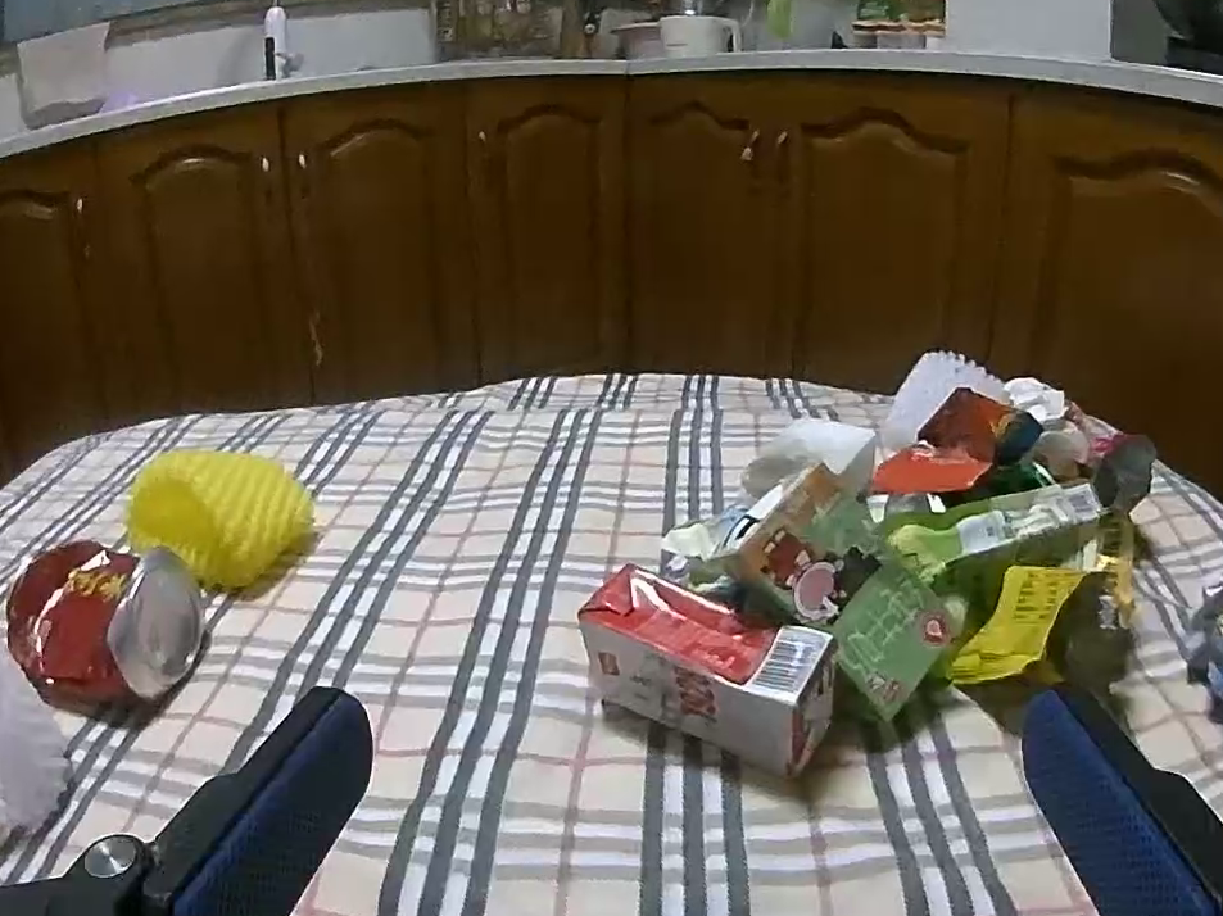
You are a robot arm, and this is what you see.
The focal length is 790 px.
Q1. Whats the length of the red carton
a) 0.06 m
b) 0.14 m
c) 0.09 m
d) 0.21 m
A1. c

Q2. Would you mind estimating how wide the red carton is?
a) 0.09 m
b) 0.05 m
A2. b

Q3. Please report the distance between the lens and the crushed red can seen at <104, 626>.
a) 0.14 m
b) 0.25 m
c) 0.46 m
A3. b

